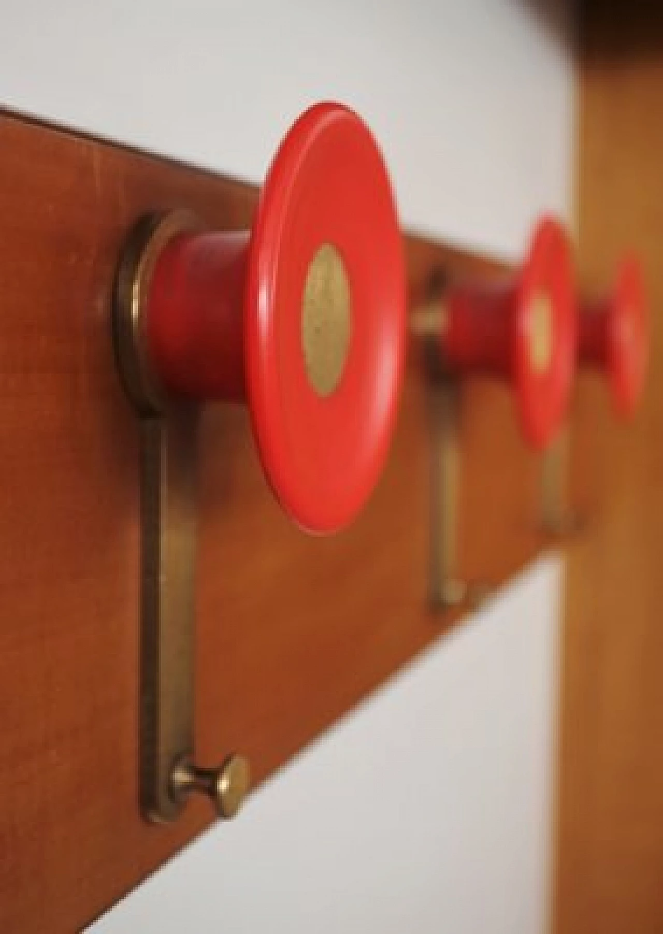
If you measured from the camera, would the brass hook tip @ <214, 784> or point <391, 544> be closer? the brass hook tip @ <214, 784>
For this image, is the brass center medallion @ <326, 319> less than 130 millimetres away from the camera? no
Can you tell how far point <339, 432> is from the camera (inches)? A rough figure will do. 12 inches
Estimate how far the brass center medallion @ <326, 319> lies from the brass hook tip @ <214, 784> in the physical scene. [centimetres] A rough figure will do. 8 centimetres
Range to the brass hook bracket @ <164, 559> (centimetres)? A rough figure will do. 30 centimetres
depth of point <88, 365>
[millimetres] 283 millimetres
